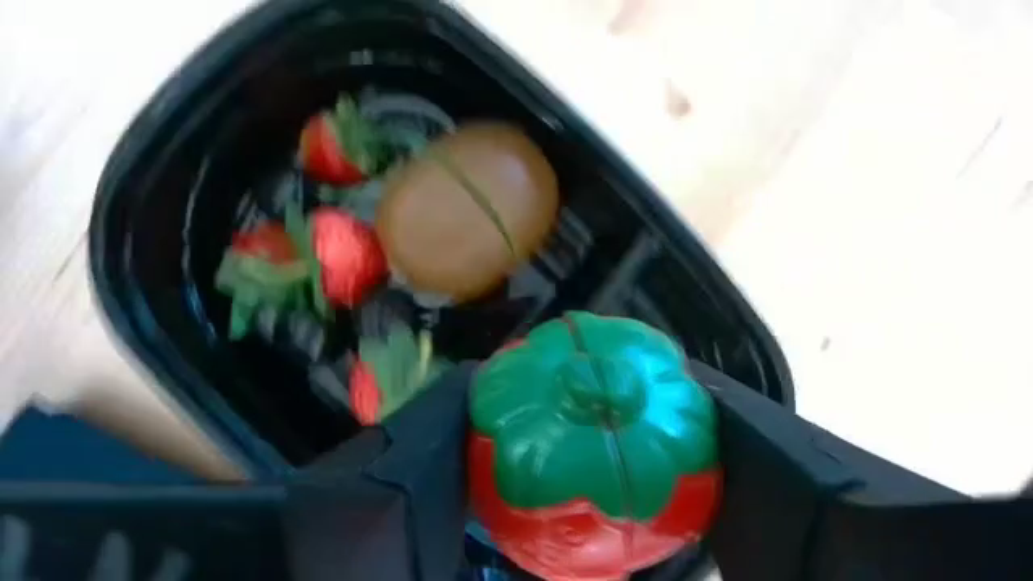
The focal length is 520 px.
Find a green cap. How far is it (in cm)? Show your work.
Location: (593, 436)
Endpoints: (472, 401), (716, 427)
Apparent size = sqrt((716 - 472)^2 + (427 - 401)^2) = 245 px
Physical size: about 3.8 cm
Depth = focal length * physical size / apparent size = 520 * 3.8 / 245 = 8.1 cm
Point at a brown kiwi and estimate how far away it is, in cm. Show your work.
Location: (470, 212)
Endpoints: (388, 266), (546, 160)
Apparent size = sqrt((546 - 388)^2 + (266 - 160)^2) = 190 px
Physical size: about 6.5 cm
Depth = focal length * physical size / apparent size = 520 * 6.5 / 190 = 17.8 cm
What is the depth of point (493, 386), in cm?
8.5
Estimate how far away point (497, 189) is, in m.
0.17
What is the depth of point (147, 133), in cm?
15.2
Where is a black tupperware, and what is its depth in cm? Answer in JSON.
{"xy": [154, 154], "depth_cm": 15.4}
